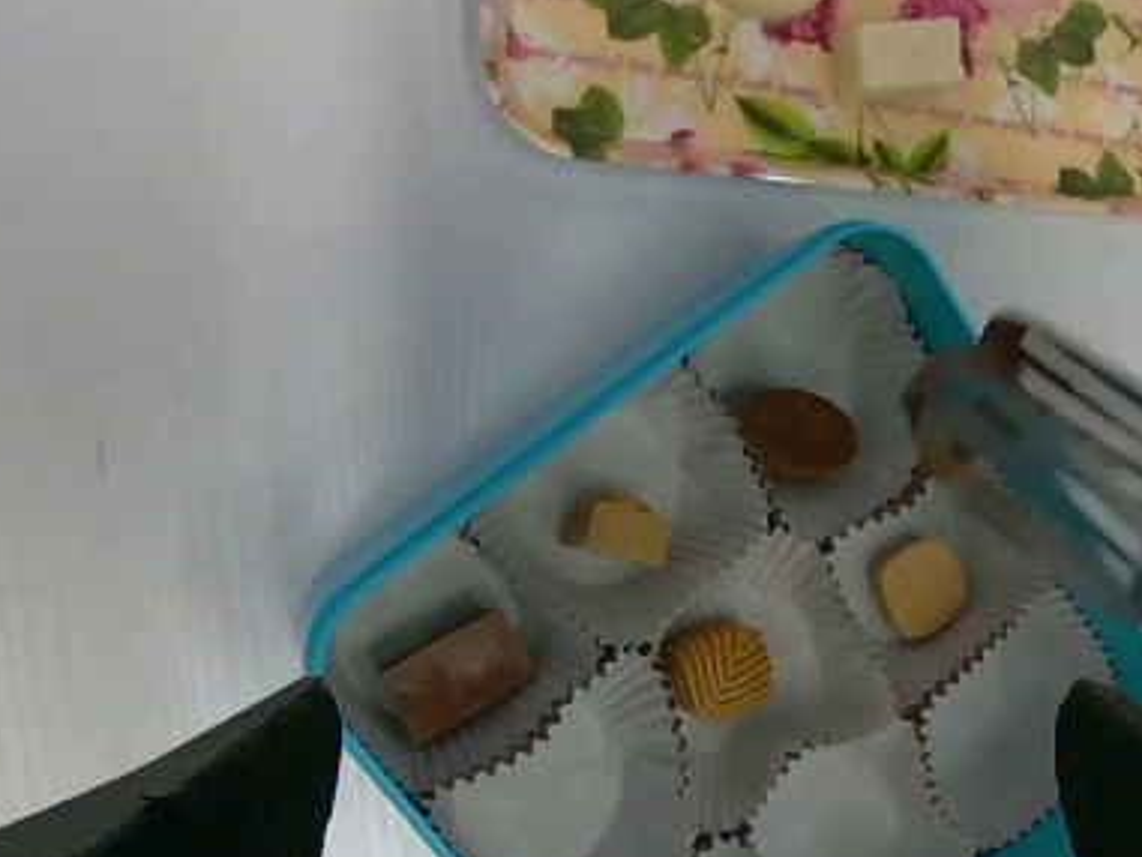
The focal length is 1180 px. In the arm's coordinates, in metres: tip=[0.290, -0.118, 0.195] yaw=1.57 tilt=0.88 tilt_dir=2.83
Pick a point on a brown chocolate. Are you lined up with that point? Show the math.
Brown chocolate: pixel (451, 681)
Where the gripper would land if it went straight down: (476, 604)
Offset right in the image ≈ -0.008 m
Offset up in the image ≈ -0.019 m
Image right, in the arm's axes = (cos(yaw), sin(yaw)) = (cos(1.57), sin(1.57)) = (0.001, 1.000)
Image up, in the arm's axes = (-sin(yaw), cos(yaw)) = (-1.000, 0.001)
Move = offset right · image right + offset up · image up = -0.008 · (0.001, 1.000) + (-0.019) · (-1.000, 0.001) = (0.019, -0.008) m
Target = tip + move = (0.290, -0.118) + (0.019, -0.008) = (0.309, -0.126) m
Length of the move = √(0.019² + (-0.008)²) = 0.021 m
Lined up (within 0.02 m)? 0.021 ≥ 0.02, so no
